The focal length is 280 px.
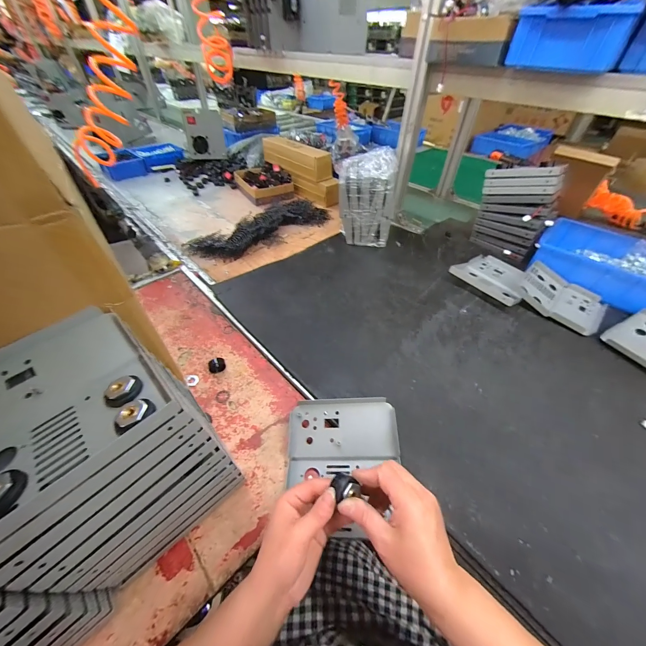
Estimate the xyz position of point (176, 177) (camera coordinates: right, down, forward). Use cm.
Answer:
(-60.6, -60.0, 114.0)

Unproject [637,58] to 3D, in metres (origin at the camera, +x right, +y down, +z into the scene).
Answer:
(0.544, -0.457, 0.476)

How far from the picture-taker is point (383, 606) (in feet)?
1.290

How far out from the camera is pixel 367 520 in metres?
0.255

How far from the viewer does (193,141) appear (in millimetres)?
1168

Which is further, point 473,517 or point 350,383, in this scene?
point 350,383

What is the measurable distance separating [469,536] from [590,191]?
114.2 centimetres

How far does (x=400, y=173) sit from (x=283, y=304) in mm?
552

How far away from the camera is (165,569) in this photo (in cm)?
32.7

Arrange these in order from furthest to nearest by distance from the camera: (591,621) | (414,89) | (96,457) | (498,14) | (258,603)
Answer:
(414,89)
(498,14)
(591,621)
(258,603)
(96,457)

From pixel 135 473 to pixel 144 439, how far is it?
3.6 cm

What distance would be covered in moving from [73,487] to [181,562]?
215mm

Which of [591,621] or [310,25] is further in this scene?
[310,25]

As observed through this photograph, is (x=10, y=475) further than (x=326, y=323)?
No

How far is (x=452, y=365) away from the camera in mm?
497

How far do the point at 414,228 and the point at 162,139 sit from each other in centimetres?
201.5

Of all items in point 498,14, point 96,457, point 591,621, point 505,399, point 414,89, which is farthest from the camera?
point 414,89

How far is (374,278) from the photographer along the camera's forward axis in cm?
70.4

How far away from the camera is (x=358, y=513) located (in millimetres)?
259

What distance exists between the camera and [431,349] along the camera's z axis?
1.717 feet

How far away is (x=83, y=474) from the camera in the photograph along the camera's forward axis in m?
0.201

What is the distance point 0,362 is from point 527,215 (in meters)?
0.965

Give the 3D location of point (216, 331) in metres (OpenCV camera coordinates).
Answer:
(-0.224, 0.017, 0.577)
